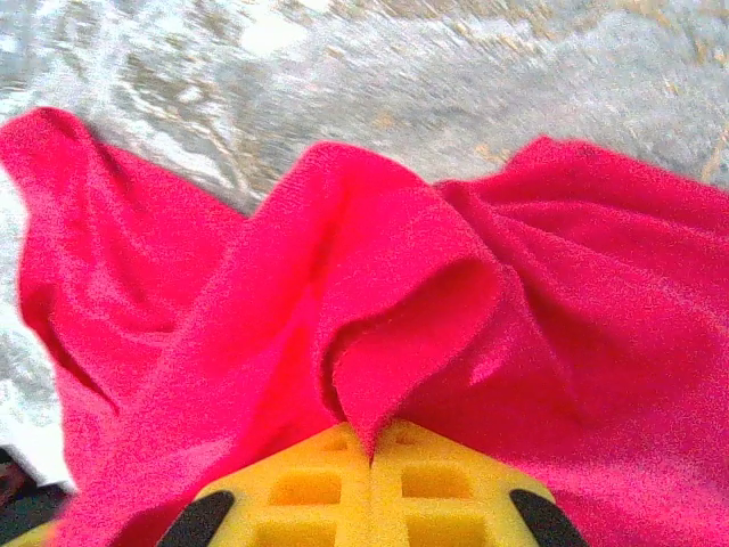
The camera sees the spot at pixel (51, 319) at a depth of 0.318 m.
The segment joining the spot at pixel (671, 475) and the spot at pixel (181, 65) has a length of 0.285 m.
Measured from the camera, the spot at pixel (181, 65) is 0.245 m away.
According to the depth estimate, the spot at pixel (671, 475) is 0.130 m from the camera.
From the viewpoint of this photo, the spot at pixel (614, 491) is 0.131 m away.
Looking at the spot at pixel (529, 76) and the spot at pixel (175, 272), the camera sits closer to the spot at pixel (529, 76).
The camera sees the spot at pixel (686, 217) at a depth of 0.138 m.
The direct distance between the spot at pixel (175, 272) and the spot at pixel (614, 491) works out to 0.230 m.
